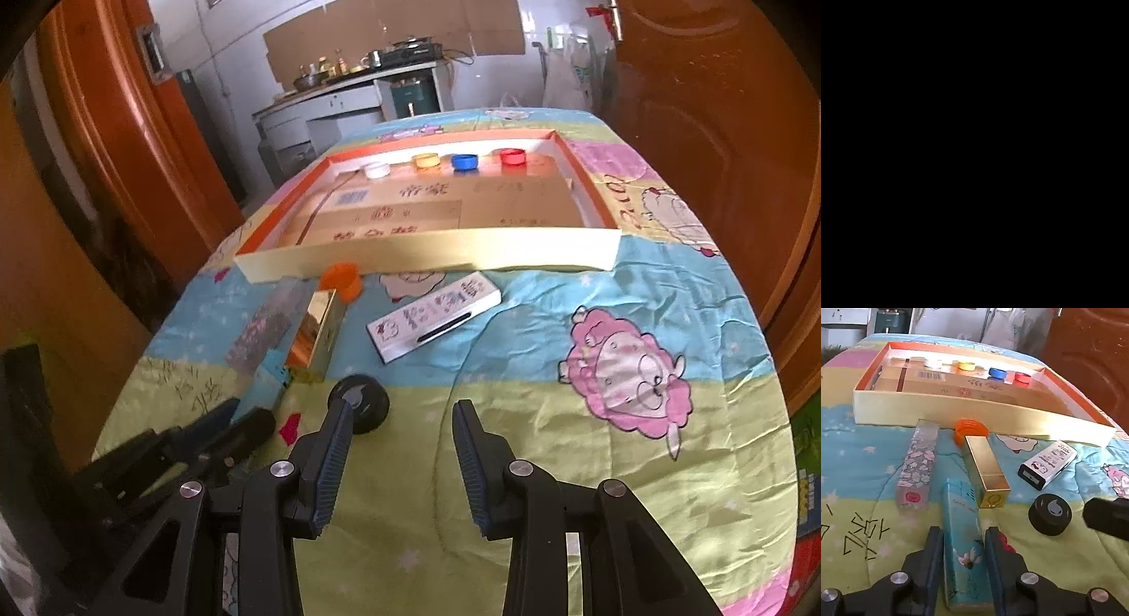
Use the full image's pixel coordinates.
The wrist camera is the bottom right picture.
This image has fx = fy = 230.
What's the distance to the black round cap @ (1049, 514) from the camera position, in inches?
5.7 in
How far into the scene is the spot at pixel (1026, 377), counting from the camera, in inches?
15.2 in
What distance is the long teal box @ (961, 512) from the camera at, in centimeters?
13.2 cm
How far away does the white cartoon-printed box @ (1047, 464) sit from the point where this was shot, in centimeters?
19.1 cm
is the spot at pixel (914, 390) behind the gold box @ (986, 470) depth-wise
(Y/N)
Y
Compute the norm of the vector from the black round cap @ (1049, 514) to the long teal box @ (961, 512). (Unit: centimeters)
5.9 cm
